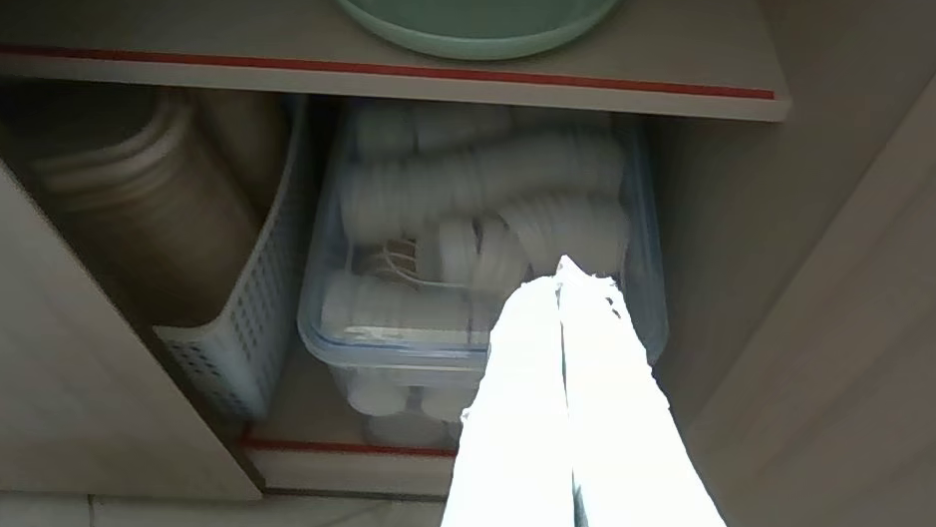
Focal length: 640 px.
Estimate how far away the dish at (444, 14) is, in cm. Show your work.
Real span ≈ 15.7 cm
Edges: (347, 14), (609, 14)
Span in pixels = 609 − 347 = 262 px
Distance = focal length × real span / span in pixels = 640 × 15.7 / 262 = 38.4 cm
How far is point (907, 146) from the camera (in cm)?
25.5
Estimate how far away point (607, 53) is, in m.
0.39
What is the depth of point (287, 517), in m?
0.72
